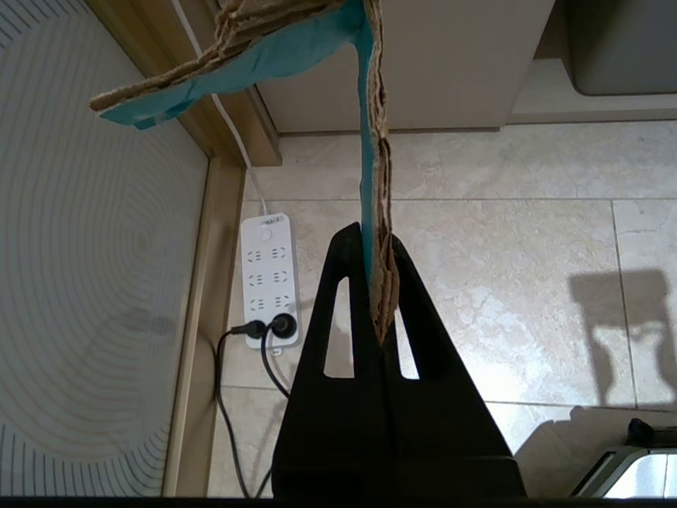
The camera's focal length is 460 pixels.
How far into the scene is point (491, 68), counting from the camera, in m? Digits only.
0.653

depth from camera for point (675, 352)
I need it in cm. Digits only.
67.7

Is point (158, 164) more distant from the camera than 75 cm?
No.

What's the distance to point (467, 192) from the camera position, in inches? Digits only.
30.9

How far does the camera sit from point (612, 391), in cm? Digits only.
67.1

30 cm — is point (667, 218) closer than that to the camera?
No.

